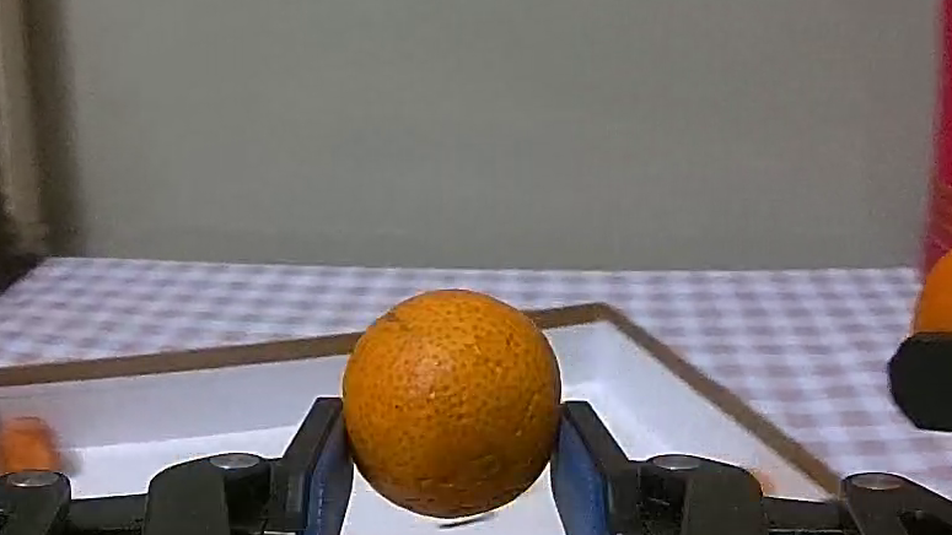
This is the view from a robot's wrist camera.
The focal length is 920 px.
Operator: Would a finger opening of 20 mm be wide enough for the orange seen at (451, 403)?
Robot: No.
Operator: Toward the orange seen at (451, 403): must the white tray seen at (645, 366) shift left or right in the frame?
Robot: Left.
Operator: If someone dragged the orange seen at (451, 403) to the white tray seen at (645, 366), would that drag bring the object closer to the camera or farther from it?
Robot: Farther.
